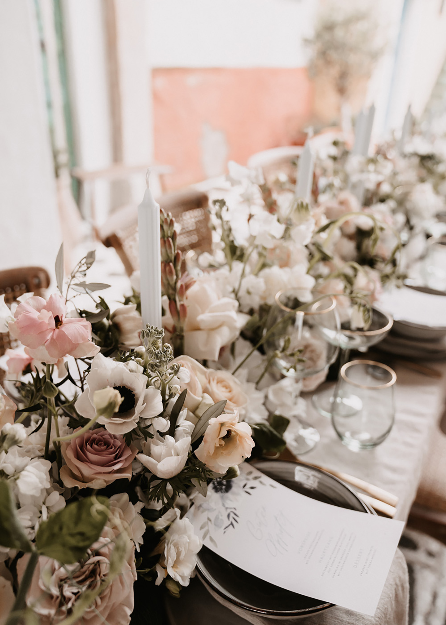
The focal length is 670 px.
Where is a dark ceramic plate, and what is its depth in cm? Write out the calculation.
Pixel: (255, 587)
Edge pixels: (235, 610), (324, 472)
Size in the image = sqrt((324 - 235)^2 + (610 - 472)^2) = 164 px
Physical size: about 15.6 cm
Distance from the camera = focal length * physical size / size in the image = 670 * 15.6 / 164 = 63.7 cm
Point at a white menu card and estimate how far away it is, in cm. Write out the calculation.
Pixel: (296, 540)
Edge pixels: (195, 501), (386, 572)
Size in the image = sqrt((386 - 195)^2 + (572 - 501)^2) = 204 px
Physical size: about 20.0 cm
Distance from the camera = focal length * physical size / size in the image = 670 * 20.0 / 204 = 65.7 cm
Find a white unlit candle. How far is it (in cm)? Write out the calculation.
Pixel: (149, 258)
Edge pixels: (148, 169), (152, 324)
Size in the image = sqrt((152 - 148)^2 + (324 - 169)^2) = 155 px
Physical size: about 14.7 cm
Distance from the camera = focal length * physical size / size in the image = 670 * 14.7 / 155 = 63.5 cm
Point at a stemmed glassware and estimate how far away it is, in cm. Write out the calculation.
Pixel: (302, 345)
Edge pixels: (301, 290), (303, 452)
Size in the image = sqrt((303 - 301)^2 + (452 - 290)^2) = 162 px
Physical size: about 20.3 cm
Distance from the camera = focal length * physical size / size in the image = 670 * 20.3 / 162 = 84.0 cm
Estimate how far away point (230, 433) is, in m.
0.603
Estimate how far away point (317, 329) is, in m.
0.835
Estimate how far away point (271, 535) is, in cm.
65.9
